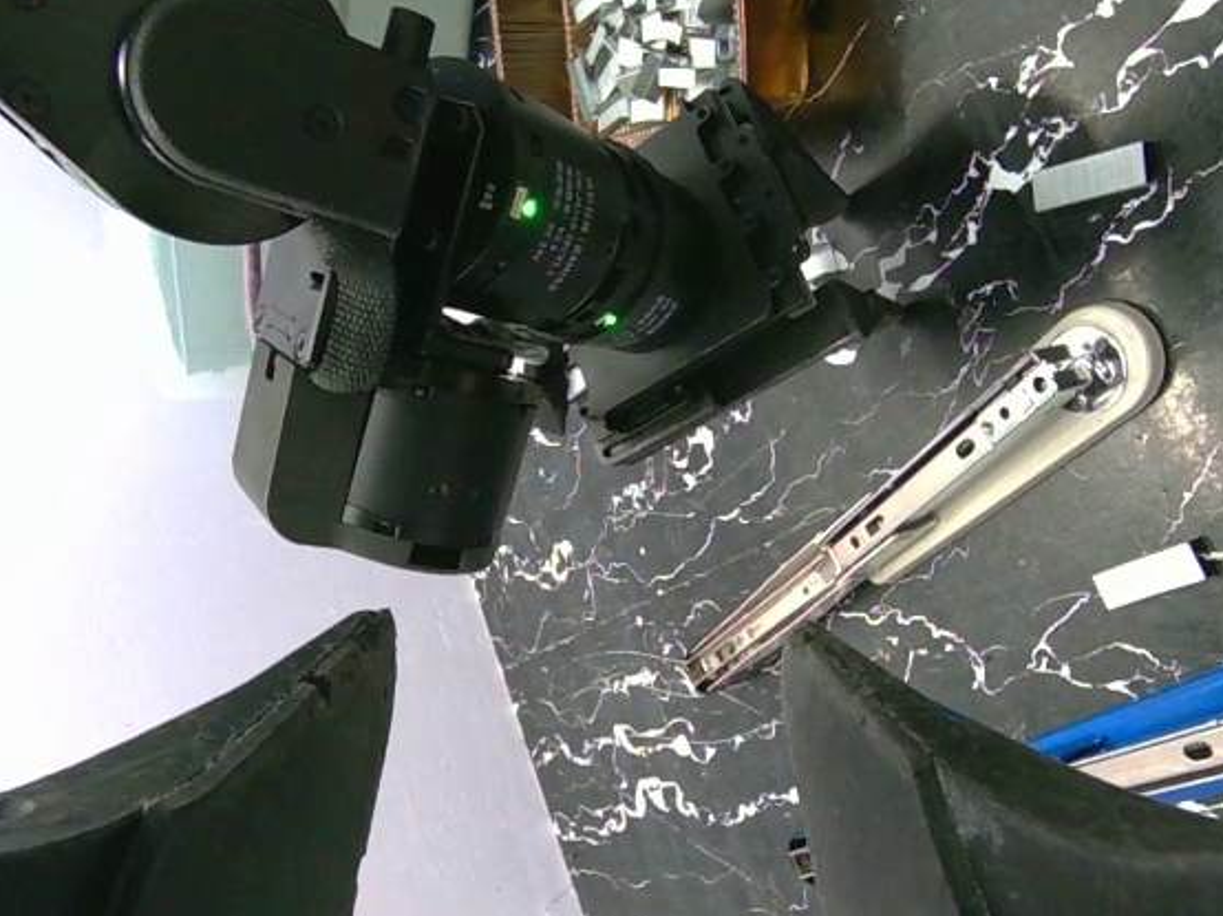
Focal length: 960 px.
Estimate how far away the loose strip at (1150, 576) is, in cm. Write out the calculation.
True span ≈ 3.4 cm
Endpoints: (1099, 594), (1202, 558)
Span in the image = √((1202 − 1099)² + (594 − 558)²) = 109 px
Distance = focal length × true span ÷ span in the image = 960 × 3.4 ÷ 109 = 29.9 cm
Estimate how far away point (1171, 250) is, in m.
0.278
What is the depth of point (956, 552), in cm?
37.1
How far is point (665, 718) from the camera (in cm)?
59.3
